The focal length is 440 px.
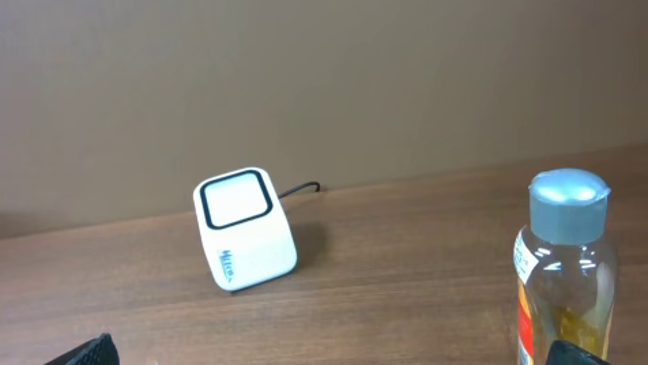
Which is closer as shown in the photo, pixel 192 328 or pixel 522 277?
pixel 522 277

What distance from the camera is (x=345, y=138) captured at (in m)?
0.615

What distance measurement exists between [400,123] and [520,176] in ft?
0.554

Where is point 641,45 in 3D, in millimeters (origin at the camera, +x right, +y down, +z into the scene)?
(384, -165, 528)

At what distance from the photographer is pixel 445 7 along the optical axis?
53.3 centimetres

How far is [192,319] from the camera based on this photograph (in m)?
0.429

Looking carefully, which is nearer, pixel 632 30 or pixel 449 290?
pixel 449 290

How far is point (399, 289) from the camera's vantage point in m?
0.405

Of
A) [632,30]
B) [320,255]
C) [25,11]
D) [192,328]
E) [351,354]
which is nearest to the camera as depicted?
[351,354]

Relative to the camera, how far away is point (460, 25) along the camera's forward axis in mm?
540

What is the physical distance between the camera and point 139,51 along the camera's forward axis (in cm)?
59.3

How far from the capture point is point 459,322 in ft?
1.152

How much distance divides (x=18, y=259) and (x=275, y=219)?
0.453 metres

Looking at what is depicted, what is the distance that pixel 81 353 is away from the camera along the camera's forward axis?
0.082 m

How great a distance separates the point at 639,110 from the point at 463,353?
44.1cm

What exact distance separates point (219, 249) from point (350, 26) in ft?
1.032

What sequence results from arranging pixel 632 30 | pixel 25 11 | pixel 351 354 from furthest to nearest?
pixel 25 11 > pixel 632 30 > pixel 351 354

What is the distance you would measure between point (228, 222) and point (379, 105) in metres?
0.261

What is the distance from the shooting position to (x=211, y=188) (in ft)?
1.661

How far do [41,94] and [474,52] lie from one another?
595 mm

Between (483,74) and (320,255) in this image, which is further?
(483,74)

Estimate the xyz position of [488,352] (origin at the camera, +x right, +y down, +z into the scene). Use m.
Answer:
(0.121, 0.125, 0.317)

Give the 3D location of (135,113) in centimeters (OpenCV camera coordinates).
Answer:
(-26.7, -9.7, 63.2)
